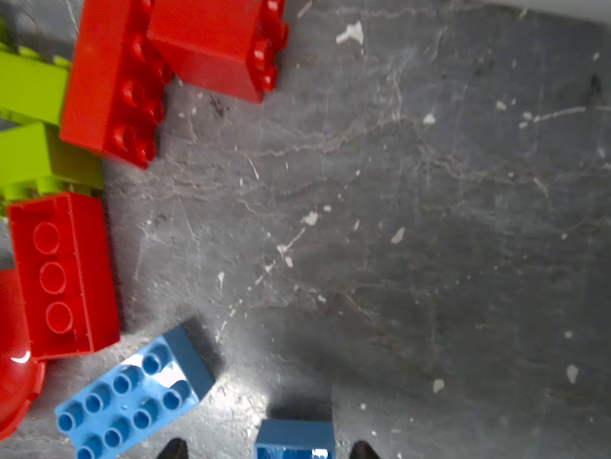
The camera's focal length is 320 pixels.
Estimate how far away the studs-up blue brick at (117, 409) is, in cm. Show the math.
True size ≈ 6.7 cm
Opposite edges: (70, 440), (199, 357)
Size in the image = √((199 - 70)² + (440 - 357)²) = 153 px
Depth = focal length · true size / size in the image = 320 · 6.7 / 153 = 14.0 cm
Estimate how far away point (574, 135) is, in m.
0.121
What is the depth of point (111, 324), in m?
0.144
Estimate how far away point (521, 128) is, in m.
0.123
